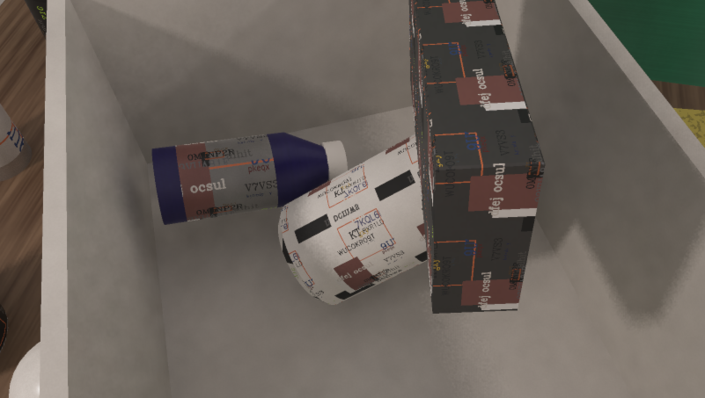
**Report the depth value at the box at (471,150).**
213 mm

**How far is the bottle at (240,174) from where the picture was taken?**
402 mm

**Judging by depth only, is the spot at (235,89) nearer to the viewer than the spot at (646,22)?**
yes

